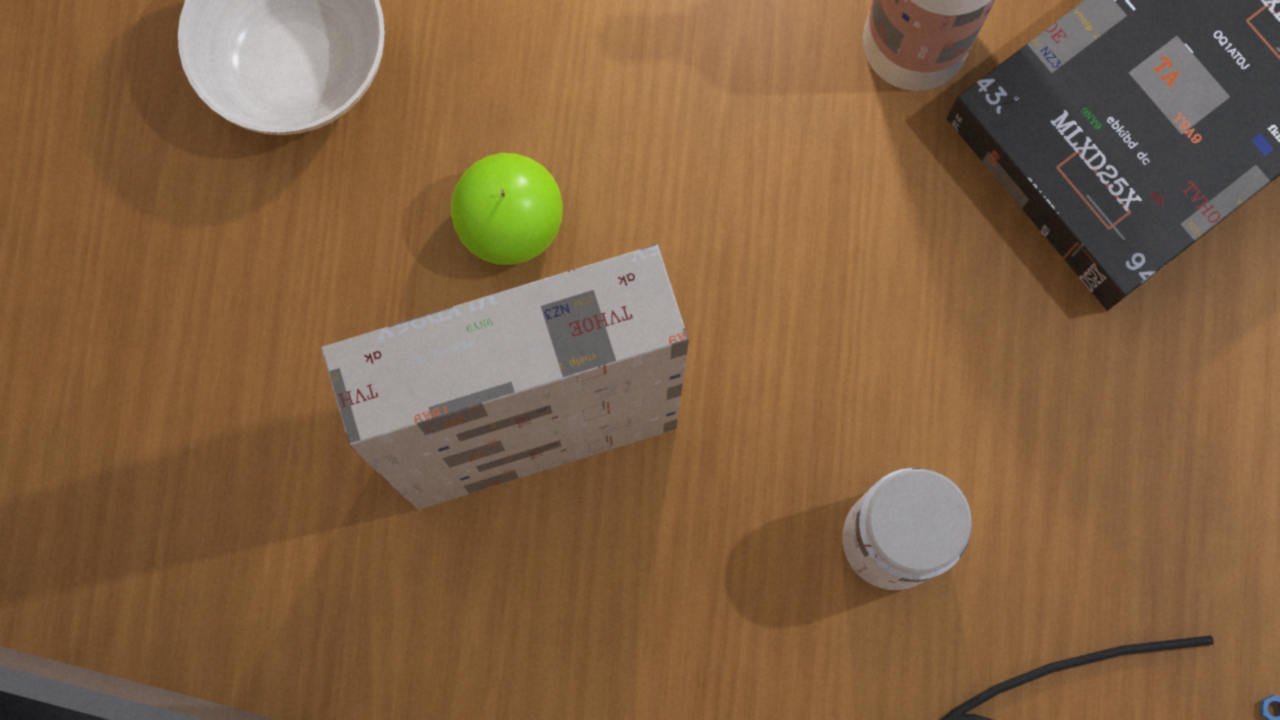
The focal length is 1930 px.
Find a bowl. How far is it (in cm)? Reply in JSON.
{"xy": [281, 59], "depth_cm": 136.8}
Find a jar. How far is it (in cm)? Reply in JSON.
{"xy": [907, 529], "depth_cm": 118.4}
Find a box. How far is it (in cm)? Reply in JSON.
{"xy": [515, 379], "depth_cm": 100.5}
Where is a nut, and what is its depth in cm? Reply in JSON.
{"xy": [1265, 707], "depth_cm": 128.3}
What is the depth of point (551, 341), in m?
1.008
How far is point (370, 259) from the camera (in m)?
1.346
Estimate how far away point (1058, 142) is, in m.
1.309
